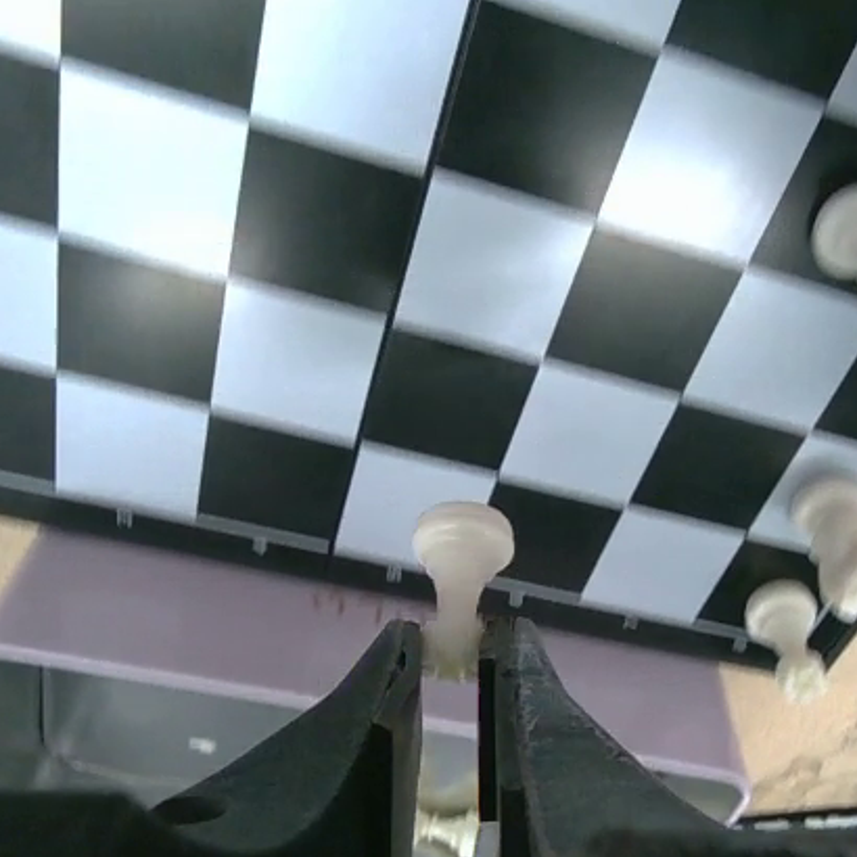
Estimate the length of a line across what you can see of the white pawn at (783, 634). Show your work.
Actual span ~ 3.0 cm
Edges: (777, 581), (792, 701)
Apparent span = sqrt((792 - 777)**2 + (701 - 581)**2) = 121 px
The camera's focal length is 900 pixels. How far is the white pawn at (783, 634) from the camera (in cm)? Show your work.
Distance = focal length * actual span / apparent span = 900 * 3.0 / 121 = 22.3 cm
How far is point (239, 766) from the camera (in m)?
0.09
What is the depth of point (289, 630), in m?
0.21
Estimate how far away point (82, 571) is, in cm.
20.8
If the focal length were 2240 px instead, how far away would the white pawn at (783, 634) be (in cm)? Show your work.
Distance = focal length * actual span / apparent span = 2240 * 3.0 / 121 = 55.5 cm
